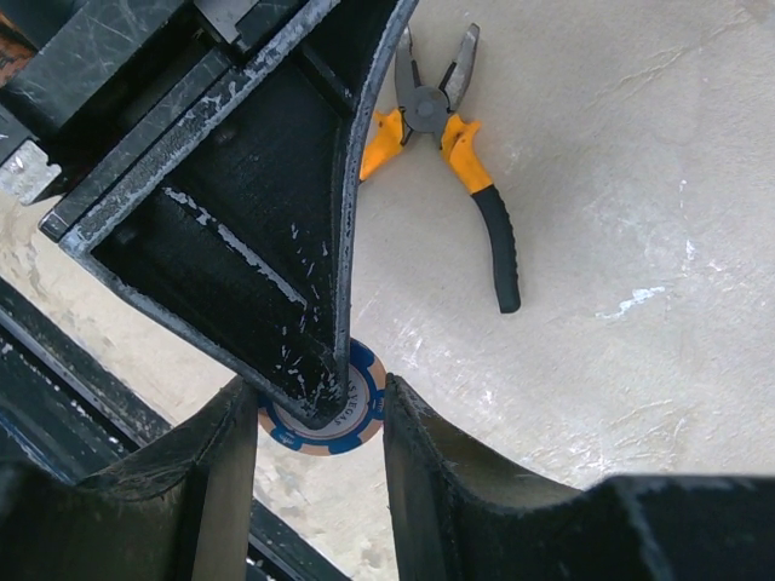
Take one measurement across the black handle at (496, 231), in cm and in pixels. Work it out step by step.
True size ≈ 5.8 cm
Edges: (486, 188), (516, 310)
Size in pixels = √((516 − 486)² + (310 − 188)²) = 126 px
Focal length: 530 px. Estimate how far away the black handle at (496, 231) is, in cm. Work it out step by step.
Distance = focal length × true size / size in pixels = 530 × 5.8 / 126 = 24.4 cm
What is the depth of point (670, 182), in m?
0.224
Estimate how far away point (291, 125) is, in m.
0.112
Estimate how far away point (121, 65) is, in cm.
8.8
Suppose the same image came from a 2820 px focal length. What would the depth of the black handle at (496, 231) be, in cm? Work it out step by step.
Distance = focal length × true size / size in pixels = 2820 × 5.8 / 126 = 129.8 cm
